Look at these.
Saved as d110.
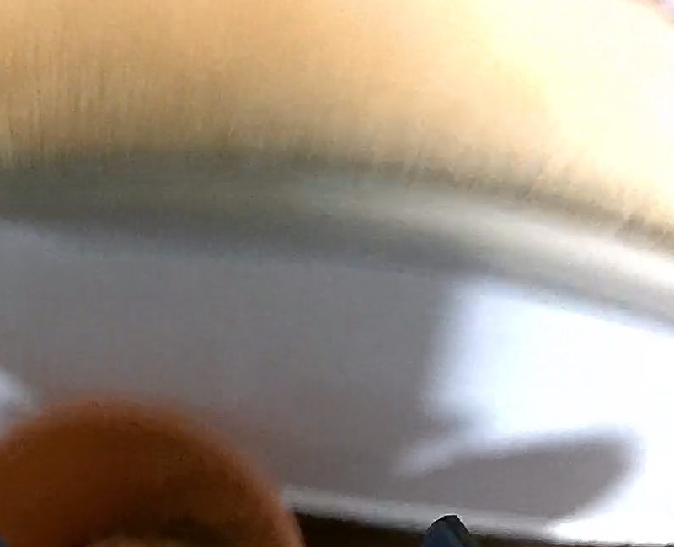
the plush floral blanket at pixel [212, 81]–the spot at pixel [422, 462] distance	31 centimeters.
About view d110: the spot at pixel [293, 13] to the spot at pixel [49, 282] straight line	17 centimeters.
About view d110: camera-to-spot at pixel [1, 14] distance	12 centimeters.
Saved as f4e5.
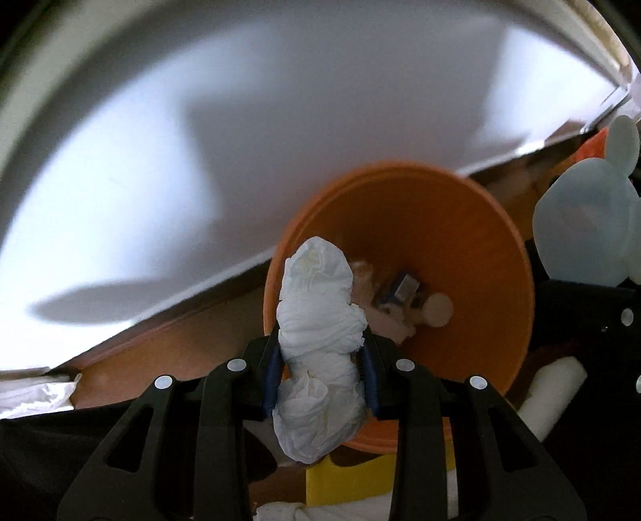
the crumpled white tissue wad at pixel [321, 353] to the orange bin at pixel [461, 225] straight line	20 centimeters.
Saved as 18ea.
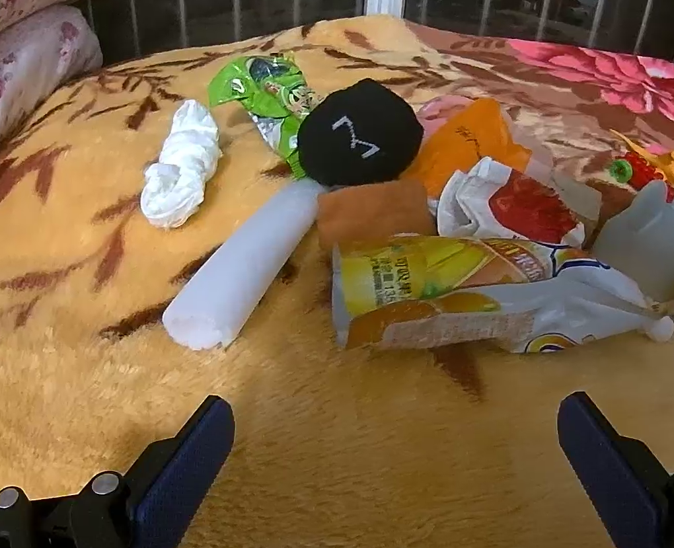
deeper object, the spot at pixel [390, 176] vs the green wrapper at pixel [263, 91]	The green wrapper at pixel [263, 91].
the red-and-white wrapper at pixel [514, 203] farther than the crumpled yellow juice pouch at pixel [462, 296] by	5 centimeters.
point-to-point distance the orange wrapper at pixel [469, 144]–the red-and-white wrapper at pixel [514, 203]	6 centimeters.
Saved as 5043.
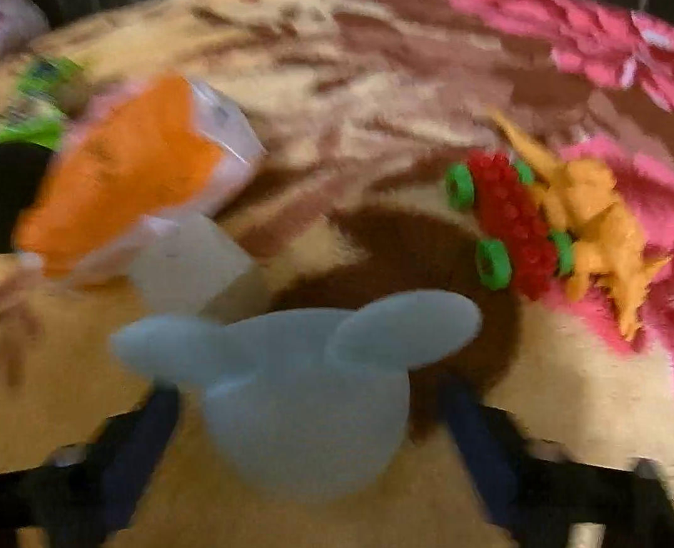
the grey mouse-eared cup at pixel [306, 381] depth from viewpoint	8 centimeters.
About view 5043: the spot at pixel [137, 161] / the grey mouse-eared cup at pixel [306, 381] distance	12 centimeters.
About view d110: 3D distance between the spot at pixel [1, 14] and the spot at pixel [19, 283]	14 centimeters.
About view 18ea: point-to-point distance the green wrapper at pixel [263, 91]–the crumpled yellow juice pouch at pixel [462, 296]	20 centimeters.
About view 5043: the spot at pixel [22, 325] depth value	13 centimeters.
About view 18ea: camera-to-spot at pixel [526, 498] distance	10 centimeters.
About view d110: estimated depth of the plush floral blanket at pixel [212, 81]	12 centimeters.
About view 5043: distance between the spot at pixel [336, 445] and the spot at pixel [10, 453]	13 centimeters.
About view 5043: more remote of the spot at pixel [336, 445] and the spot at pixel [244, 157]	The spot at pixel [244, 157].
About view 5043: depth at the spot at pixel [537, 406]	12 centimeters.
